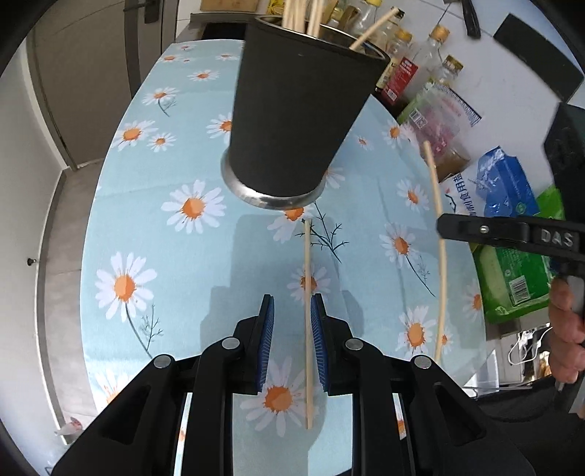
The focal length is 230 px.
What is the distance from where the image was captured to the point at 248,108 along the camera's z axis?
14.2 cm

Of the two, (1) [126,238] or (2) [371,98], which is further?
(2) [371,98]

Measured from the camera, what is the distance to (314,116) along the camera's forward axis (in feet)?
0.440

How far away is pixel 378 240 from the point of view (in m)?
0.240

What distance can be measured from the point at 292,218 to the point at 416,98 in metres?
0.332

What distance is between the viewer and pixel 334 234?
0.227m

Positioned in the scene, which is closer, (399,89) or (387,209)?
(387,209)

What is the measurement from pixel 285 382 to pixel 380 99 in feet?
1.700

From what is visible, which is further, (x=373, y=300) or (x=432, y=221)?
(x=432, y=221)

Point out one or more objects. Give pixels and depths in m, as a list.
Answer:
- daisy tablecloth (176, 248): 0.178 m

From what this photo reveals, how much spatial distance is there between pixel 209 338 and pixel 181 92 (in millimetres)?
359

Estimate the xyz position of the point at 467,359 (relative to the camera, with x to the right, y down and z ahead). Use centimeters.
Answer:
(23.4, 15.4, 20.7)

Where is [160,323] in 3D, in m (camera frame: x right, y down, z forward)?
(-0.106, 0.062, 0.149)

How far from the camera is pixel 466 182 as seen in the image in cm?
24.8

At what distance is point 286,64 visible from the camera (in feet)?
0.329

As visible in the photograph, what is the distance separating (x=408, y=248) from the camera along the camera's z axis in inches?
9.82

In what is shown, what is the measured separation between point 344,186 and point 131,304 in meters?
0.255

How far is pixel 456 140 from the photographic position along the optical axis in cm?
24.2
